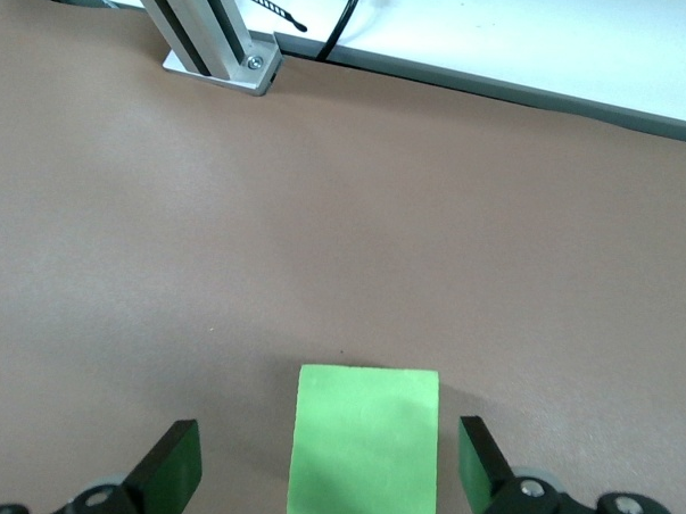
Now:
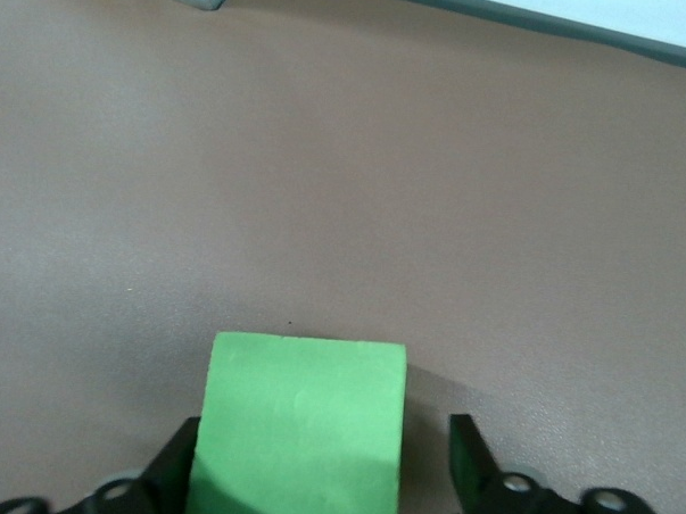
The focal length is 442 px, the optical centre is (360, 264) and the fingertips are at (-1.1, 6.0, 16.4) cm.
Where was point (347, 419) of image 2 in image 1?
[401, 425]
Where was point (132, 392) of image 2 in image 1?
[221, 412]
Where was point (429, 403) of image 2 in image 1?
[453, 410]
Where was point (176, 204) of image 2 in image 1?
[243, 258]
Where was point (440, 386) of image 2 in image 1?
[463, 397]
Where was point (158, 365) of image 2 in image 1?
[239, 389]
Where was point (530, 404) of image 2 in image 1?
[534, 409]
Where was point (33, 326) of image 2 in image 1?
[137, 362]
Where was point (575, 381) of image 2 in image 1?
[568, 390]
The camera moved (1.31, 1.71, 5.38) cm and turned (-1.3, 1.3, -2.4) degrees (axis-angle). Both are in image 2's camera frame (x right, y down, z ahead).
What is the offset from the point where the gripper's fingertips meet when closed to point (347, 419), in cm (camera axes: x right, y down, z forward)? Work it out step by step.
Same point in image 1: (401, 425)
Lens distortion: small
With the camera's turn undone = (401, 425) rotated by (1.3, -1.3, 2.4) degrees = (384, 415)
Shift in x = 384 - 347 = 37 px
Pixels from centre = 384 - 360 = 24 px
Depth = (focal length * move right - pixels from centre * move ahead) / shift = (442 * 1.31 - 24 * 5.38) / 37 = (579.02 - 129.12) / 37 = 449.9 / 37 = 12.2 cm
Right of the camera = (x - centre x) * depth / focal length = (347 - 360) * 12.2 / 442 = -0.4 cm
Down from the camera = (y - centre y) * depth / focal length = (419 - 264) * 12.2 / 442 = 4.3 cm
Offset = (right, down, depth) - fingertips = (-0.4, 4.3, 12.2) - (-1.1, 6.0, 16.4) = (0.7, -1.7, -4.2) cm
Would closing now pinch that exact spot? no
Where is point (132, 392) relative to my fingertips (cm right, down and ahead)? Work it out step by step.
Same point in image 1: (221, 412)
Lens distortion: small
With the camera's turn undone = (221, 412) rotated by (1.3, -1.3, 2.4) degrees = (205, 396)
Shift in x = 205 - 132 = 73 px
Pixels from centre = 205 - 360 = -155 px
Depth = (focal length * move right - pixels from centre * move ahead) / shift = (442 * 1.31 - (-155) * 5.38) / 73 = (579.02 - (-833.9)) / 73 = 1412.92 / 73 = 19.4 cm
Right of the camera = (x - centre x) * depth / focal length = (132 - 360) * 19.4 / 442 = -10.0 cm
Down from the camera = (y - centre y) * depth / focal length = (392 - 264) * 19.4 / 442 = 5.6 cm
Offset = (right, down, depth) - fingertips = (-10.0, 5.6, 19.4) - (-1.1, 6.0, 16.4) = (-8.9, -0.4, 3.0) cm
Would closing now pinch that exact spot? no
